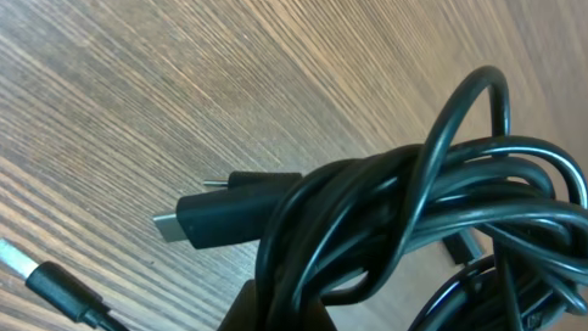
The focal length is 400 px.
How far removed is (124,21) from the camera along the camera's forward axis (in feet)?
0.541

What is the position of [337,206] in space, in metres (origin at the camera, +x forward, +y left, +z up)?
(0.087, -0.009, -0.009)

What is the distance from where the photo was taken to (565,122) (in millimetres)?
367

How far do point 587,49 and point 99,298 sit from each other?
1.416 ft

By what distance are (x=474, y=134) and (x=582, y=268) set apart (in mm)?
216

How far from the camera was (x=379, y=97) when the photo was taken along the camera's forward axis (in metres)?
0.247

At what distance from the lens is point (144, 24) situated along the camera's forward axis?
169 mm

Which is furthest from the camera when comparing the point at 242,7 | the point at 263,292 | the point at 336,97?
the point at 336,97

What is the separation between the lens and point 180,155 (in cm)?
18.9

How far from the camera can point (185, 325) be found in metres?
0.210

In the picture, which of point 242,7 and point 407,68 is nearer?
point 242,7

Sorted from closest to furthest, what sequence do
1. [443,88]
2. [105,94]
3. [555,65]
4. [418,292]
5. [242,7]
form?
1. [105,94]
2. [242,7]
3. [443,88]
4. [418,292]
5. [555,65]

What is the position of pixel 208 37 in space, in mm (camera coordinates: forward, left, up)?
(185, 40, 61)

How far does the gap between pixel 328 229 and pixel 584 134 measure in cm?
41.6

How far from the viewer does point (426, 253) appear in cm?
30.3

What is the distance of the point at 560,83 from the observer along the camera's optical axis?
350 millimetres

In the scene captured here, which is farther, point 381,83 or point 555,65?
point 555,65

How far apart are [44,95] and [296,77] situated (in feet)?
0.391

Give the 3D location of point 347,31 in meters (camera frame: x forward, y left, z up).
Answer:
(0.225, -0.030, 0.076)

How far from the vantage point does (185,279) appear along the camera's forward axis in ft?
0.670

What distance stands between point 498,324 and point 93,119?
0.168 meters

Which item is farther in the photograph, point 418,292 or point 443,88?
point 418,292

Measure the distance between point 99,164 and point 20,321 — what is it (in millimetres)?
77
